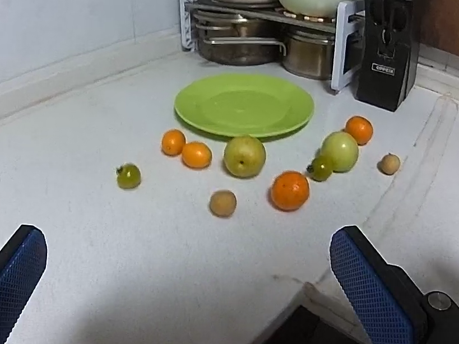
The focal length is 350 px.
Operator: Suppose the picture is mirrored top-to-bottom. Is the yellow-green pear then to the right or left of the black knife block at pixel [388, 63]?
[A] right
[B] left
Robot: B
Operator: If one arm comes in from the left edge of the photo and another from the right, which arm is nearer to the green apple, left or right?
[A] left
[B] right
Robot: B
Operator: If the camera pans right, will the black knife block at pixel [388, 63] drift toward the middle of the frame?
[A] yes
[B] no
Robot: A
Operator: If this photo were mirrored horizontally, which would appear on the left, the green apple or the yellow-green pear?
[A] the green apple
[B] the yellow-green pear
Robot: A
